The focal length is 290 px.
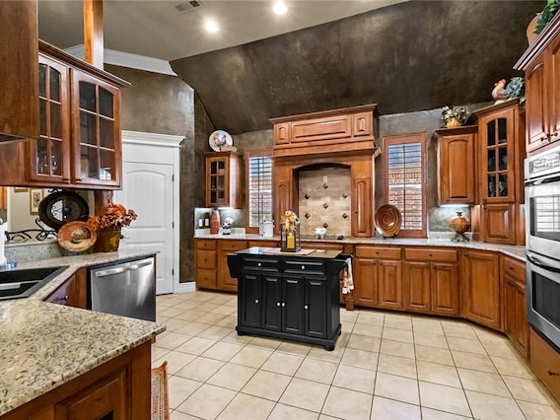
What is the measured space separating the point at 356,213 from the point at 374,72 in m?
2.00

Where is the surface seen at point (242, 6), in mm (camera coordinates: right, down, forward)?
(-437, -2368, 3414)

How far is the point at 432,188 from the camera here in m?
4.15

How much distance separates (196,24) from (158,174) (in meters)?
2.25

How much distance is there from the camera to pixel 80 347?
1025mm

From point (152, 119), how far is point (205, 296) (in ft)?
9.67

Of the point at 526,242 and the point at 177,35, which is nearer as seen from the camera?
the point at 526,242

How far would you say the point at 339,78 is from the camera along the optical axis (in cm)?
422

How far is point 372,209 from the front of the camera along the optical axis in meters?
4.11

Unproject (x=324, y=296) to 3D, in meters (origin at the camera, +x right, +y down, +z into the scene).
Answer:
(0.44, 0.84, 2.83)

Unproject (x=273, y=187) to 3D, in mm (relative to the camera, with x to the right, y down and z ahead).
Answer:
(-107, -392, 5156)

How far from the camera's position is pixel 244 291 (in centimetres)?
317

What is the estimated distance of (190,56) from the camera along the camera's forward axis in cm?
458

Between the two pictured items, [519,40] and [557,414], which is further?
[519,40]

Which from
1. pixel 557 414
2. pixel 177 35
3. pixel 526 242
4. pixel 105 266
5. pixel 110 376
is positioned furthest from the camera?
pixel 177 35

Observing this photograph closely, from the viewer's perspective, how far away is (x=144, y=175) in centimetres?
471

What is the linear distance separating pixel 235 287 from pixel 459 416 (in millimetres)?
3523

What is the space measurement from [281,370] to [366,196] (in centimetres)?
258

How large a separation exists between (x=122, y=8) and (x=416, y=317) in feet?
16.8

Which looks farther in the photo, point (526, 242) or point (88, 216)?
point (88, 216)

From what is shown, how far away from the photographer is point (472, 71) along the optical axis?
3.69m

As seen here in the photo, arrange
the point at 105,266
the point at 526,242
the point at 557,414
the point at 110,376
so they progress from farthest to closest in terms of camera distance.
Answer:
1. the point at 105,266
2. the point at 526,242
3. the point at 557,414
4. the point at 110,376

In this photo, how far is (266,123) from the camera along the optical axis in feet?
17.1
